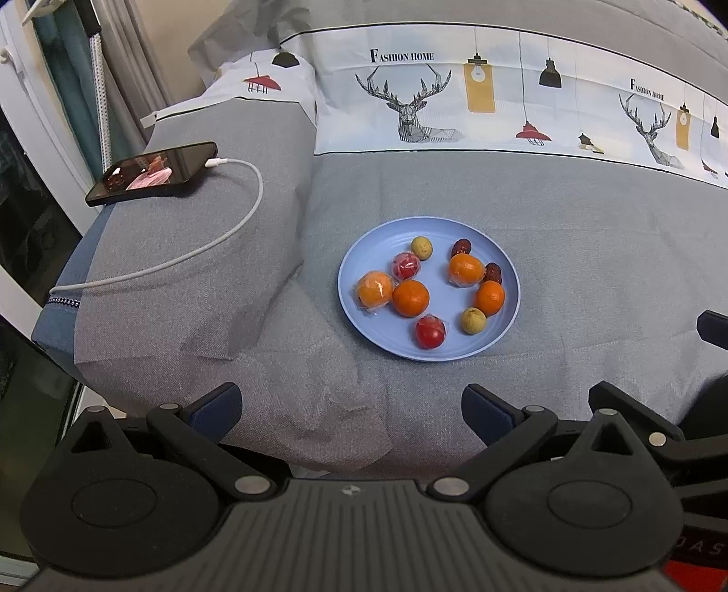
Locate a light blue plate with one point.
column 455, row 351
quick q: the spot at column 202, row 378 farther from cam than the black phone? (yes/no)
No
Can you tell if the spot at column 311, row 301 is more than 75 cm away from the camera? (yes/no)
No
